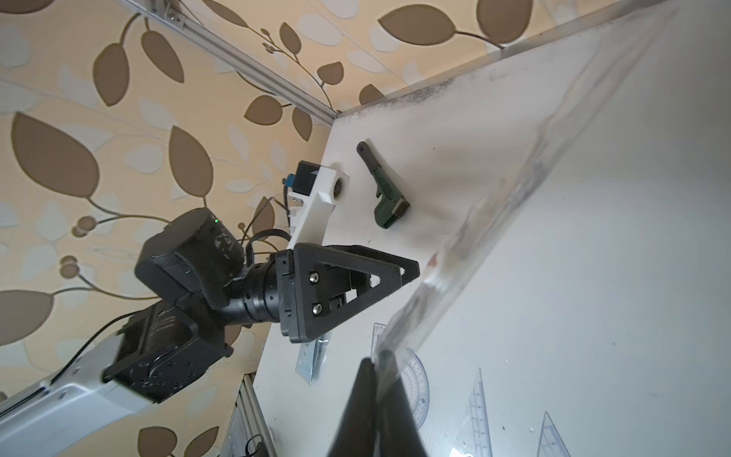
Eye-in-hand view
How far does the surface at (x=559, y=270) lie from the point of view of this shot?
23.9 centimeters
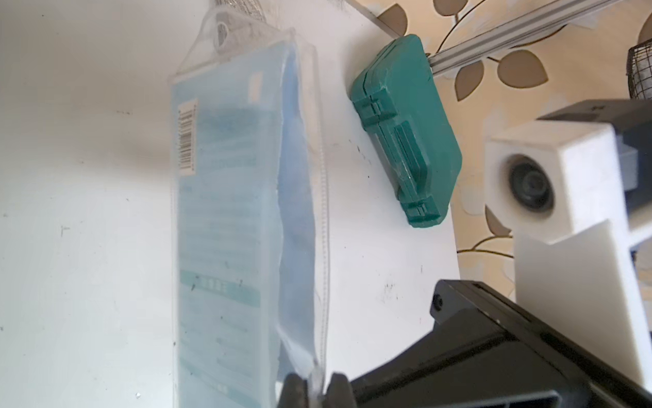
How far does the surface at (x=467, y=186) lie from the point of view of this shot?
77.8 centimeters
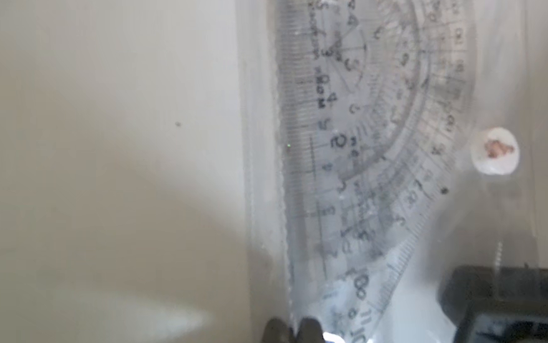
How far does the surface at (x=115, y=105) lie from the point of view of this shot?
7.7 centimeters
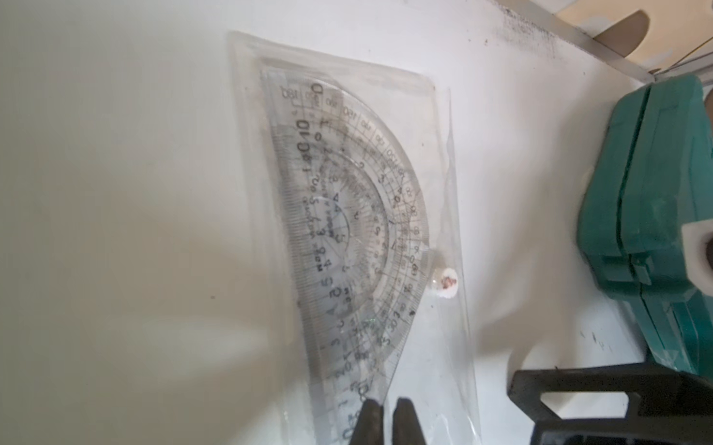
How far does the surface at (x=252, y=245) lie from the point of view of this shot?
10.4 centimeters
